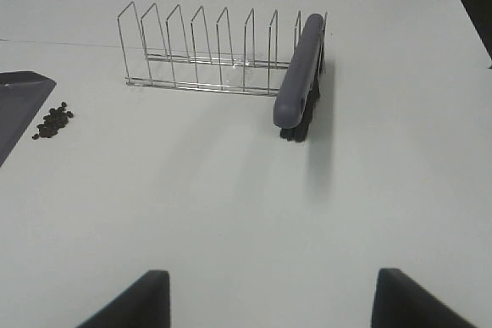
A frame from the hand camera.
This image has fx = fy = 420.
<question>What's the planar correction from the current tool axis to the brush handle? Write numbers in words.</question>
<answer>Four centimetres to the right, two centimetres up.</answer>
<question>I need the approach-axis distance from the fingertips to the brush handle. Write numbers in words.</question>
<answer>Thirty-three centimetres.</answer>
